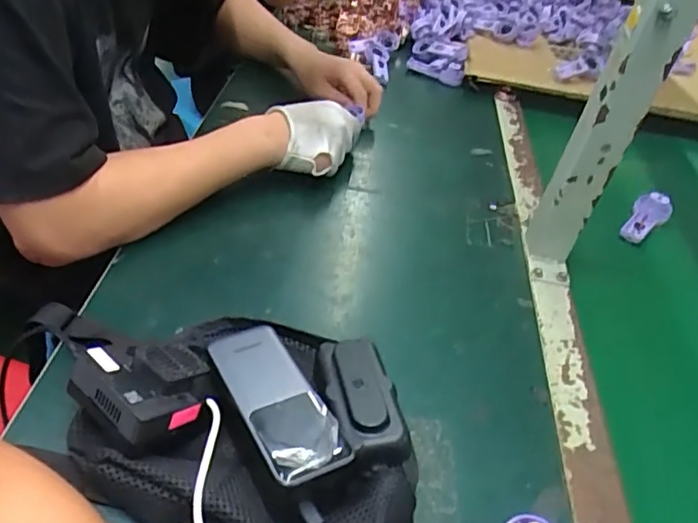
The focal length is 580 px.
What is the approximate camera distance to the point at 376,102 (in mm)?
776

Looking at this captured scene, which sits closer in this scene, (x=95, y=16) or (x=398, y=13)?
(x=95, y=16)

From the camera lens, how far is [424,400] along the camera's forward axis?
470 mm

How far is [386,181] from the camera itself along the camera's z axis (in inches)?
27.19

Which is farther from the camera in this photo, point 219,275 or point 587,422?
point 219,275

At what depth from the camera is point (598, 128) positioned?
21.59 inches

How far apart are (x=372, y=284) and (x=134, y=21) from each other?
0.401 metres

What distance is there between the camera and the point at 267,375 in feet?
1.313

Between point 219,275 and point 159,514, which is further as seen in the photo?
point 219,275

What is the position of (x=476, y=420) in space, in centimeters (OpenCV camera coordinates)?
(9.8, 12.4, 46.7)

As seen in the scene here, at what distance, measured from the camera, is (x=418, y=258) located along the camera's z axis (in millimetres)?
611

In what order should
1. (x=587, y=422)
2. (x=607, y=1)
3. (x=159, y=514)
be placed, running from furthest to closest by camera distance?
(x=607, y=1), (x=587, y=422), (x=159, y=514)

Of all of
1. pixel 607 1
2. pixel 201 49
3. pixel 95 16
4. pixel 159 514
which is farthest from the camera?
pixel 607 1

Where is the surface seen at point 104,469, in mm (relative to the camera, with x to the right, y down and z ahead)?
(-154, 131, 355)

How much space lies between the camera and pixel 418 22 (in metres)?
1.012

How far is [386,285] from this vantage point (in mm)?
583

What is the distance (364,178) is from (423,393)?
0.303 m

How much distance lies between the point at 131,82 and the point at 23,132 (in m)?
0.297

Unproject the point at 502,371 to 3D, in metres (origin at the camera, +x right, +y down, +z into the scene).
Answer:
(0.129, 0.093, 0.509)

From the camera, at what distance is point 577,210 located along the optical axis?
602 millimetres

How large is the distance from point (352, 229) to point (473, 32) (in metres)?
0.678

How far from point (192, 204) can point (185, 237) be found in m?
0.051

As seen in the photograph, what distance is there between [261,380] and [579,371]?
0.292 meters
